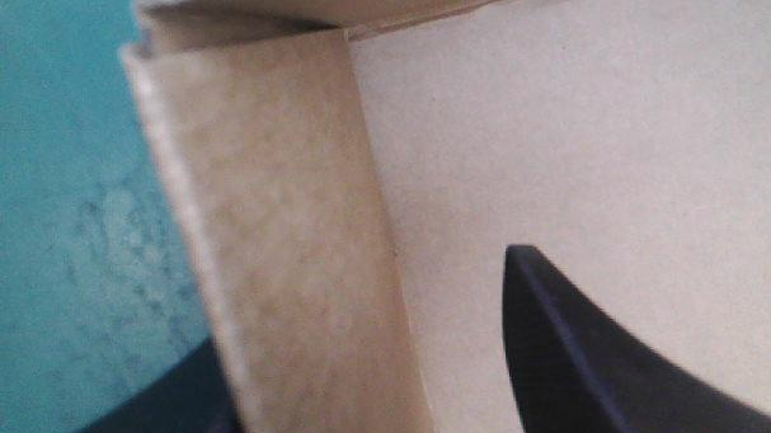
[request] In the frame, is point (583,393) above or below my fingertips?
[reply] Below
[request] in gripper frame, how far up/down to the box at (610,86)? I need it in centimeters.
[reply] Up: 2.2 centimeters
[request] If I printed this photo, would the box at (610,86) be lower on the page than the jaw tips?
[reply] No
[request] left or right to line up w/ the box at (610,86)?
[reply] Right
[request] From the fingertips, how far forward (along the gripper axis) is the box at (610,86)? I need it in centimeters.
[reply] 6.5 centimeters
